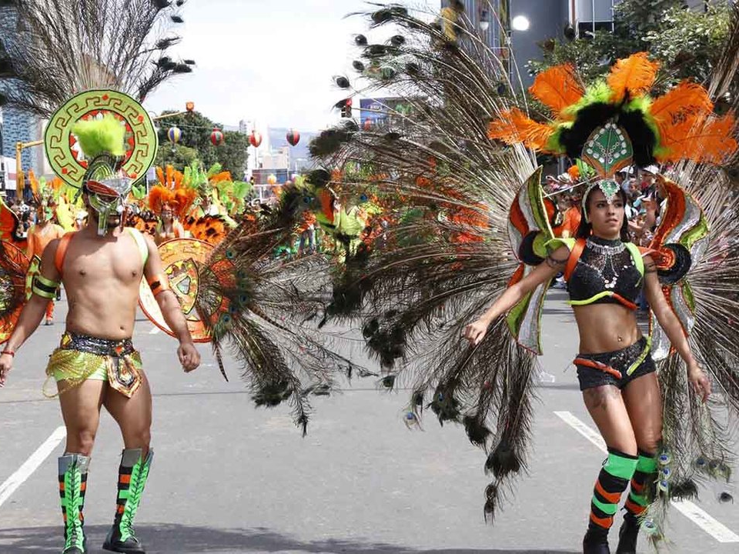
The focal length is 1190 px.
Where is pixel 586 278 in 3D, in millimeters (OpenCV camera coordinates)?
(997, 5, 5463)

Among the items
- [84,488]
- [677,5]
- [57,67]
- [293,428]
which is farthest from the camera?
[677,5]

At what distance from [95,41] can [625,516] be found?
4100 millimetres

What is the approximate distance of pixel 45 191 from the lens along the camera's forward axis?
1762 centimetres

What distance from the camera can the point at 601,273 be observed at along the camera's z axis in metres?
5.45

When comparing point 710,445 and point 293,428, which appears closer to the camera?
point 710,445

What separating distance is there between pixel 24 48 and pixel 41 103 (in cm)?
38

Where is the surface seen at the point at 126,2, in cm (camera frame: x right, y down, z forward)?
(-150, -169, 738)

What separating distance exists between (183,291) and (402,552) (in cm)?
199

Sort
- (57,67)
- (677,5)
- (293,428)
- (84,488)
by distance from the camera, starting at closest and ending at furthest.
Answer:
1. (84,488)
2. (57,67)
3. (293,428)
4. (677,5)

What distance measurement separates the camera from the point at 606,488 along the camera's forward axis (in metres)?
5.34

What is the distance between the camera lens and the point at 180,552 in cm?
608

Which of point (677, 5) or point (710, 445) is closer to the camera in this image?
point (710, 445)

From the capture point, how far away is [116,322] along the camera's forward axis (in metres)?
5.80

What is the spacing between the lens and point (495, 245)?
6.18 m

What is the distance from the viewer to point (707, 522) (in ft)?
21.4

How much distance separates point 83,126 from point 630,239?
9.01ft

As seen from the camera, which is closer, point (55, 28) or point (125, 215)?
point (125, 215)

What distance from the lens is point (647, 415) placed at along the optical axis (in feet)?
17.9

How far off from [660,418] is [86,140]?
3.06 m

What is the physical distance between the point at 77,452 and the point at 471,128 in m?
2.61

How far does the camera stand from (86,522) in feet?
22.2

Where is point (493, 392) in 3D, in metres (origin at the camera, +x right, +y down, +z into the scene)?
(0.64, 0.59, 6.12)
